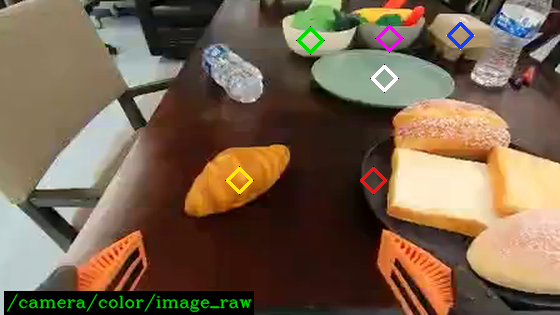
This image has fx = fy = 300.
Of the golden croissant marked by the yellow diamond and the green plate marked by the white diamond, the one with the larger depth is the green plate.
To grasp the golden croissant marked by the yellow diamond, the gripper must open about 0.06 m.
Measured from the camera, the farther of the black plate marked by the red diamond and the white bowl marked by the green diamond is the white bowl.
